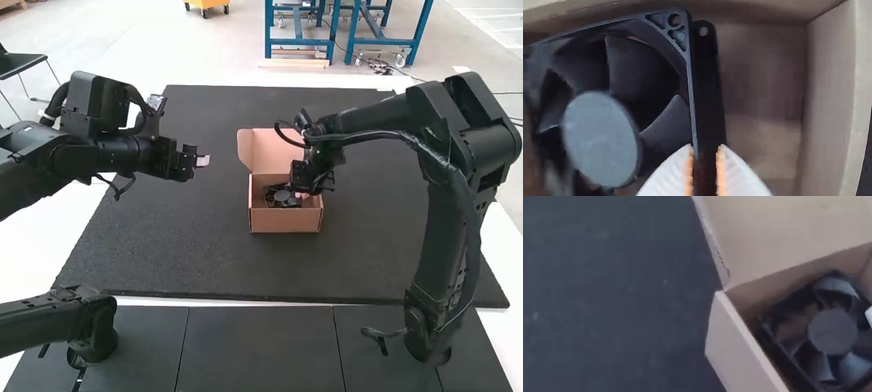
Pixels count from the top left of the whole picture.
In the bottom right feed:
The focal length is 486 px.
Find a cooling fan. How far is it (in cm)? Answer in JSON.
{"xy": [832, 331], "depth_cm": 36.8}
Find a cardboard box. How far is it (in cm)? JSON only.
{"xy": [749, 372], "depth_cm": 35.1}
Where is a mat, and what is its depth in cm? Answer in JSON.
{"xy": [569, 316], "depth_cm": 42.7}
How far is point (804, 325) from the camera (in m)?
0.42
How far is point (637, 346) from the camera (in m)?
0.42
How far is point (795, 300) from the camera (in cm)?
40.5
